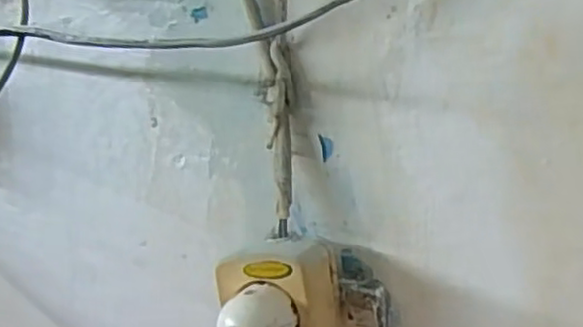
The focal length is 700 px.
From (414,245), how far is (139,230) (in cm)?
18.6

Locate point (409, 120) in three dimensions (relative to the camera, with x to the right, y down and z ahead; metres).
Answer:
(0.061, -0.022, 0.373)

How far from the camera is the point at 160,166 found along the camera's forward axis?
45.1 centimetres

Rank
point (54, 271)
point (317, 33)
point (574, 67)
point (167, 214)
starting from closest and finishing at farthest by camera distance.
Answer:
point (574, 67) → point (317, 33) → point (167, 214) → point (54, 271)

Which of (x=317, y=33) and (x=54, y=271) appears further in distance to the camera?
(x=54, y=271)

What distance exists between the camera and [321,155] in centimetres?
39.9

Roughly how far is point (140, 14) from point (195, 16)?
0.040 m

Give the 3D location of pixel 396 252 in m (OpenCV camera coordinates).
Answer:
(0.057, 0.049, 0.389)

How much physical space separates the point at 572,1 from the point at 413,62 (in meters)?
0.078

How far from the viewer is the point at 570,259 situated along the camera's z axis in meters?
0.350

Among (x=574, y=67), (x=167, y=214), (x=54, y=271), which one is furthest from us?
(x=54, y=271)

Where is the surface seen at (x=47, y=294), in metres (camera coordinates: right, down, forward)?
(-0.188, 0.101, 0.529)

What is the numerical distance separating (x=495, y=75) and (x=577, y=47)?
0.123 ft

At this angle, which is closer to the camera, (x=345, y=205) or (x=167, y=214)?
(x=345, y=205)

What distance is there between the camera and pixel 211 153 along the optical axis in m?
0.433

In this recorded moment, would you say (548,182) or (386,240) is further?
(386,240)

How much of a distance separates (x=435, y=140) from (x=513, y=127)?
39mm

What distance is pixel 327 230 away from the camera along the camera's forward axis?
1.329ft

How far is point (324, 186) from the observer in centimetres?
40.2

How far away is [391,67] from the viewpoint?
0.374 metres

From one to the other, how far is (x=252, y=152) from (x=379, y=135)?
0.079m

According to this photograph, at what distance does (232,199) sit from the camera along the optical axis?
430 millimetres

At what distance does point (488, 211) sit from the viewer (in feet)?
1.177
